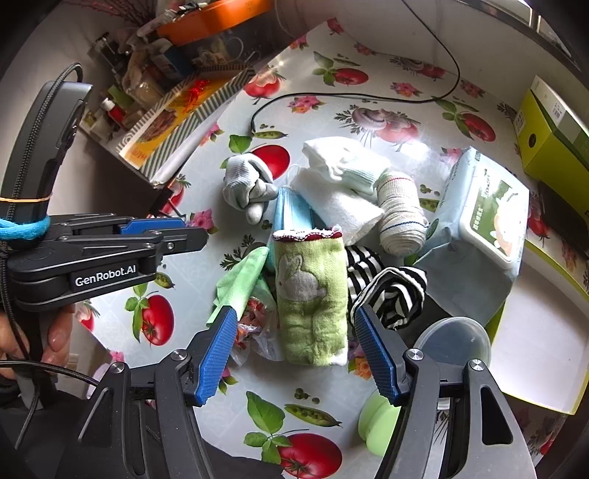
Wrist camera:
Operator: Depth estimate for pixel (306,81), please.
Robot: about 329 millimetres
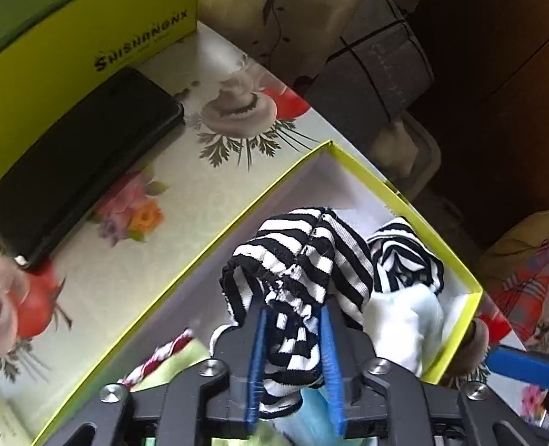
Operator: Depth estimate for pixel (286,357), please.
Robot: about 102 millimetres
